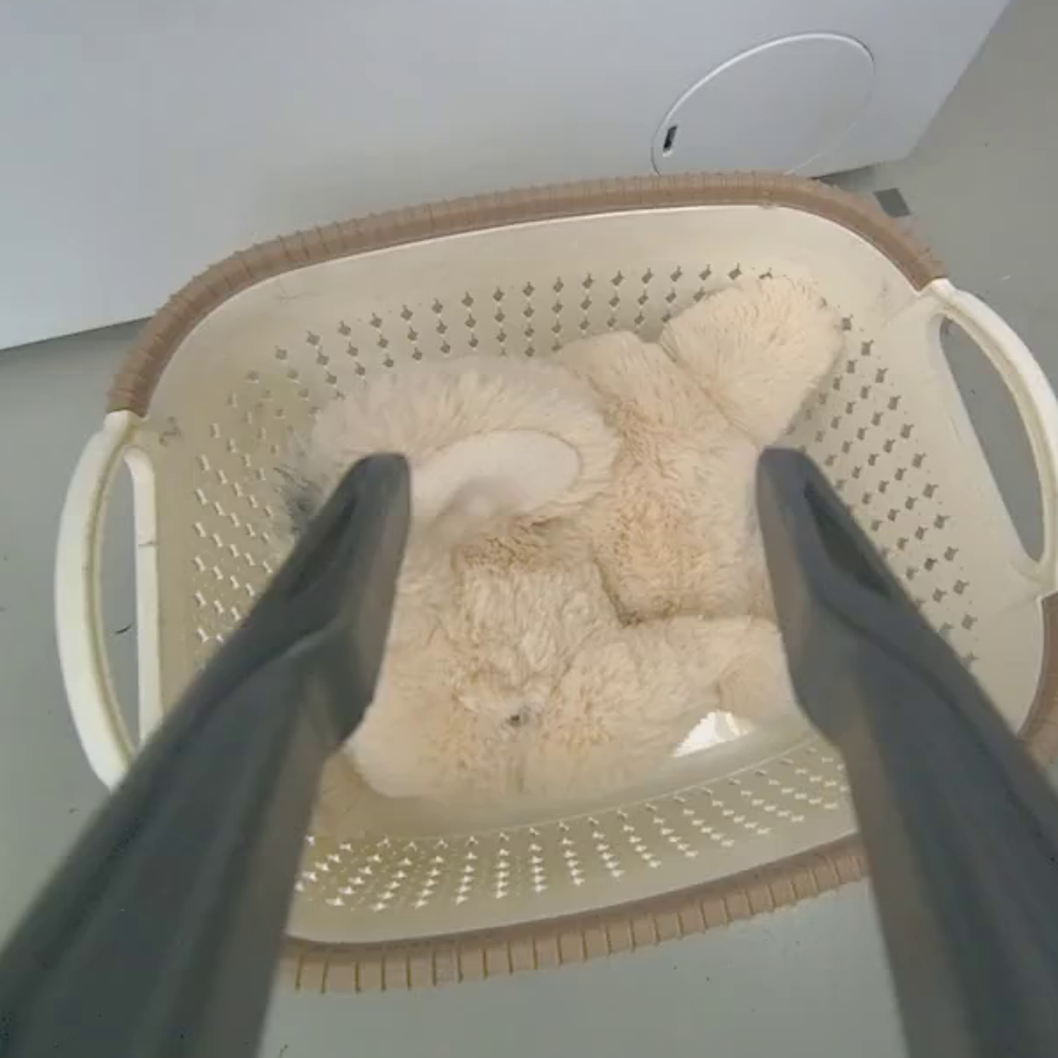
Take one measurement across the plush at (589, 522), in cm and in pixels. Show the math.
True span: about 14.5 cm
Endpoints: (549, 360), (650, 770)
Span in the image = sqrt((650 - 549)^2 + (770 - 360)^2) = 422 px
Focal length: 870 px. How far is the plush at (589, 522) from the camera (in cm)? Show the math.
Distance from the camera = focal length * true span / span in the image = 870 * 14.5 / 422 = 29.9 cm
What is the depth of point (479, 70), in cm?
33.6
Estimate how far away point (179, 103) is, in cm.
30.9
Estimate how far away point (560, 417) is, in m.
0.279
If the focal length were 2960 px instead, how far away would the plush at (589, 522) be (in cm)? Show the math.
Distance from the camera = focal length * true span / span in the image = 2960 * 14.5 / 422 = 101.7 cm
